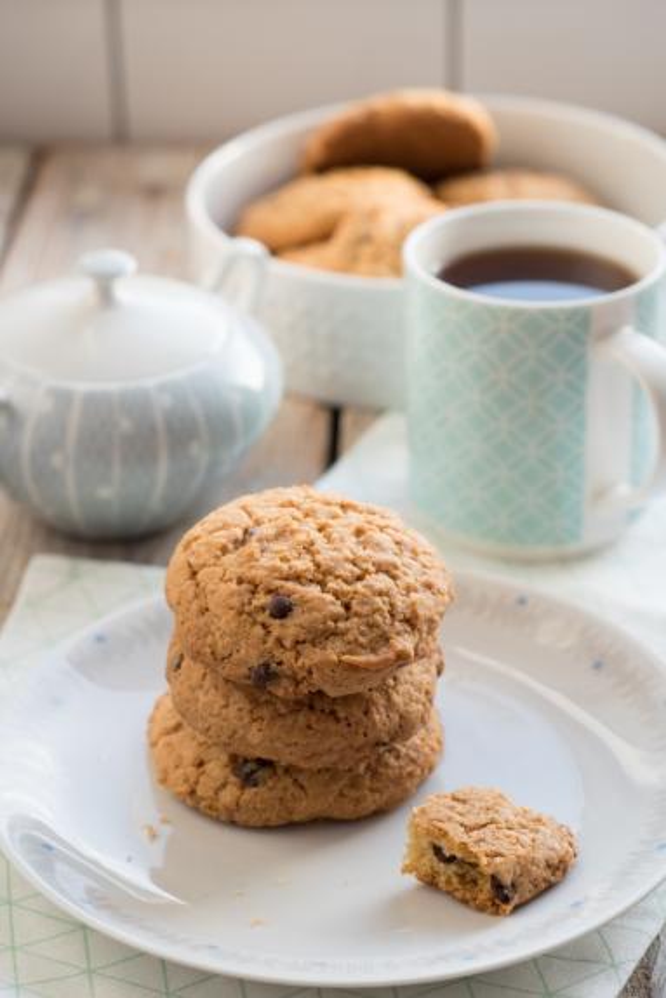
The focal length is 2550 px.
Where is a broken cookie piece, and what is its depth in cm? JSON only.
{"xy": [487, 849], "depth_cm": 65.7}
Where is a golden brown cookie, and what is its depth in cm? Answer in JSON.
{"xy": [284, 783], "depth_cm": 68.3}
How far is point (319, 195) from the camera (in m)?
0.916
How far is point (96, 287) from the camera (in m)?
0.809
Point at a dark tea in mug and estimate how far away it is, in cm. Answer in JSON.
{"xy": [538, 273], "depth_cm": 82.8}
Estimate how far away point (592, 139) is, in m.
0.964
